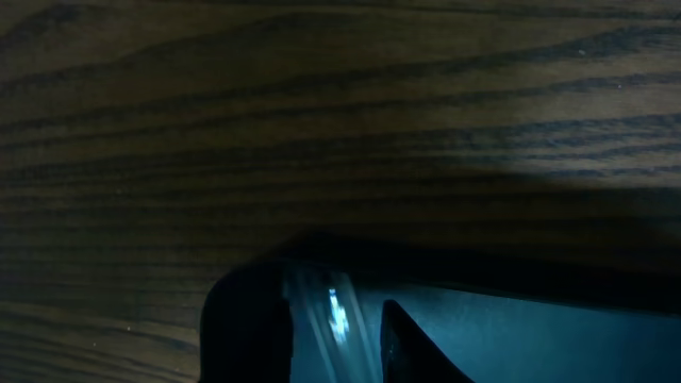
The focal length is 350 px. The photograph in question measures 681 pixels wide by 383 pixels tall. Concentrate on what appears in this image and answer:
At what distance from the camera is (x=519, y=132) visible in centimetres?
11.1

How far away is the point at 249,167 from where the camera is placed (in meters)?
0.125

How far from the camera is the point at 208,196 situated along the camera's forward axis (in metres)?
0.129

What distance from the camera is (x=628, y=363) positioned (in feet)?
0.387

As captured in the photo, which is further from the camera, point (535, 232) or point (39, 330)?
point (39, 330)

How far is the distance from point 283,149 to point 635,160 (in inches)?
4.52

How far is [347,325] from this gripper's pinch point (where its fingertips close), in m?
0.033

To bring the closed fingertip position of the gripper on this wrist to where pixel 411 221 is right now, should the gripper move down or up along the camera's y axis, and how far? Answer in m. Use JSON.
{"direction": "up", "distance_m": 0.025}

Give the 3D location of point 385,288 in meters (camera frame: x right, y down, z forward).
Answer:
(0.018, 0.034, 0.123)

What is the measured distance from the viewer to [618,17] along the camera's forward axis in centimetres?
10.2

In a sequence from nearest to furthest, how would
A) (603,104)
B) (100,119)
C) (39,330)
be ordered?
1. (603,104)
2. (100,119)
3. (39,330)

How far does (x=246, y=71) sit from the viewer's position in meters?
0.119

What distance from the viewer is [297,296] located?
127 mm

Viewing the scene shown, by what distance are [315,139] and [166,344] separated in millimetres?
108

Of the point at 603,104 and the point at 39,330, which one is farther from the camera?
the point at 39,330

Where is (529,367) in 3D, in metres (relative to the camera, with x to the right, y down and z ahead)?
(0.070, 0.063, 0.123)

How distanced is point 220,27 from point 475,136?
0.307 ft

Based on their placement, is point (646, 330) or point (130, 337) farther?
point (130, 337)

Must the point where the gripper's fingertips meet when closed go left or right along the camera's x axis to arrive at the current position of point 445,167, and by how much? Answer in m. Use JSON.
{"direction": "right", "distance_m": 0.037}

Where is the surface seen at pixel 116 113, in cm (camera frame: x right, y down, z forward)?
(-8.1, -3.0, 12.8)

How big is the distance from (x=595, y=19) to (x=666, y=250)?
0.257ft

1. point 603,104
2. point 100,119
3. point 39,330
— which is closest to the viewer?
point 603,104

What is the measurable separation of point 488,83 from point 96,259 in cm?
16.4

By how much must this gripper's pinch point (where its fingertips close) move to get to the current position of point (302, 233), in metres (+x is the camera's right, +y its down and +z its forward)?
(-0.012, -0.021, 0.031)

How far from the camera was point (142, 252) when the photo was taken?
13.8cm

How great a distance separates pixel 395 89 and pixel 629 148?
7.6 cm

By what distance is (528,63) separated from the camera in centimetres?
10.7
